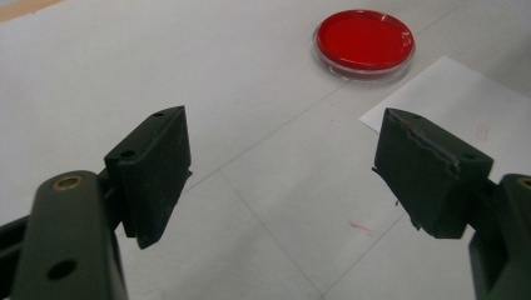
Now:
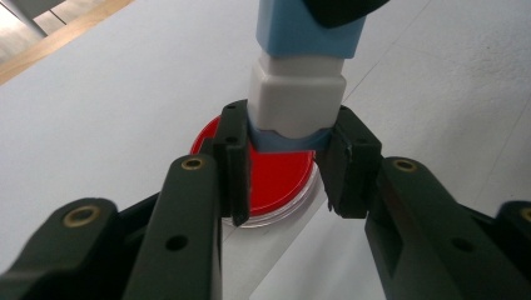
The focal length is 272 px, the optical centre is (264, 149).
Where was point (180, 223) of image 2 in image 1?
on the gripper
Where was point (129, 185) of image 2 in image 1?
[261, 49]
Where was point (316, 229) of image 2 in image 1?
[407, 91]
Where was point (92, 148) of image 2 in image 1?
[225, 23]
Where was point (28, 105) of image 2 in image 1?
out of view
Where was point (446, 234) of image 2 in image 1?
on the gripper
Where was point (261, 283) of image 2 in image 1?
[368, 111]
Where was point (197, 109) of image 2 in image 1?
[311, 13]
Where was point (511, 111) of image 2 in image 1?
out of view
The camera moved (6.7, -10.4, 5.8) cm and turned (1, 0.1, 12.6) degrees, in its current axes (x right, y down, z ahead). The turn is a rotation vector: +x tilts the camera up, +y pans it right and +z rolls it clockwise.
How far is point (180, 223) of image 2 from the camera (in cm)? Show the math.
Match in image 1: it moves with the camera, so can't triangulate
Depth by eye ≈ 5.6 cm
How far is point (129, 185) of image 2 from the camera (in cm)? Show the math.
Match in image 1: (261, 49)
Lens distortion: small
With the camera's turn undone = (261, 49) rotated by (-1, -0.1, -12.6) degrees = (239, 57)
Shift in y = 57 - 185 = -128 px
Pixels from centre = 57 - 149 = -92 px
Depth = (focal length × move down - pixels from centre × move ahead) / shift = (272 × (-10.4) - (-92) × 5.8) / (-128) = (-2828.8 - (-533.6)) / (-128) = -2295.2 / (-128) = 17.9 cm
